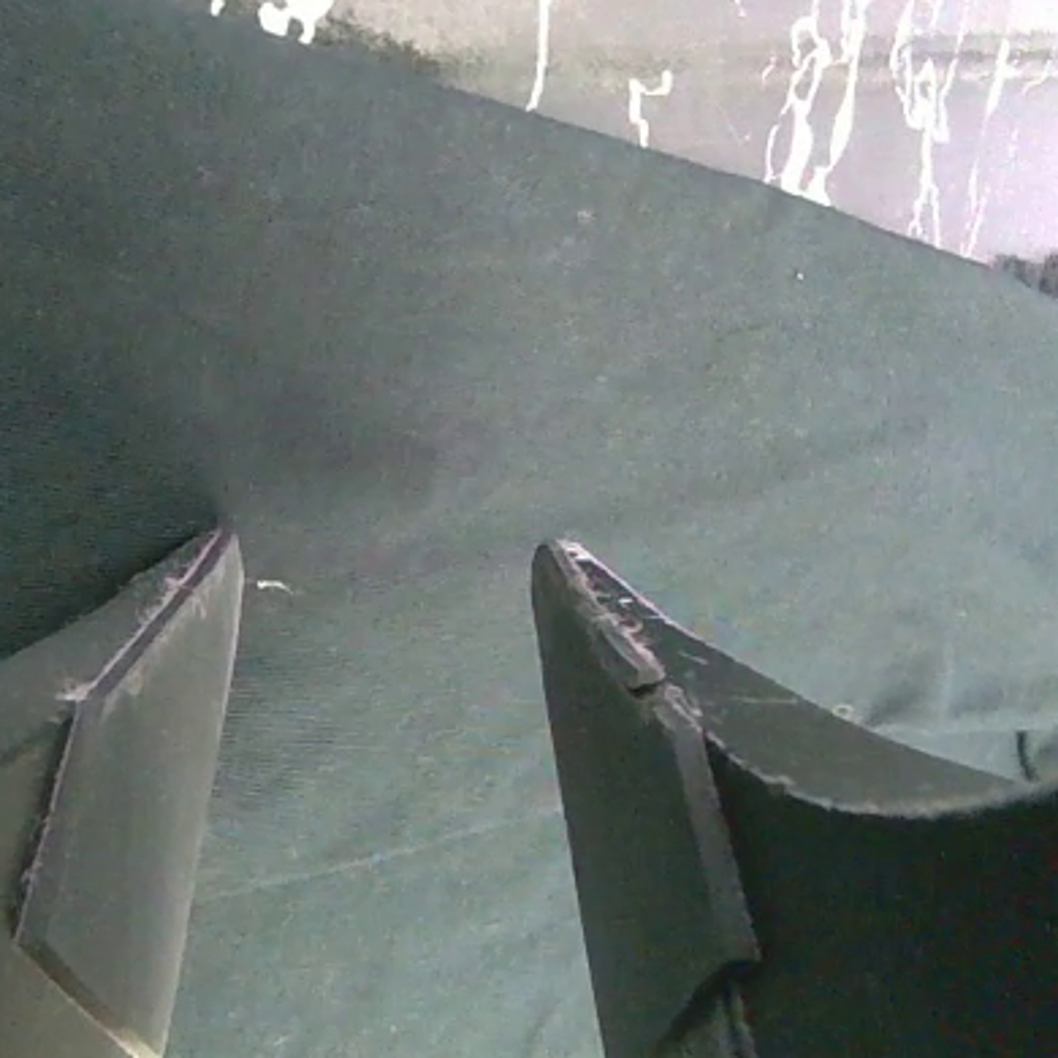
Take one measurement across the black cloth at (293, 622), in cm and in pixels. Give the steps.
Real size ≈ 13.7 cm
Endpoints: (193, 930), (466, 98)
Apparent size = √((466 - 193)² + (930 - 98)²) = 876 px
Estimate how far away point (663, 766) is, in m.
0.082
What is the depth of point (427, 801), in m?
0.193
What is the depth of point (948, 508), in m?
0.281
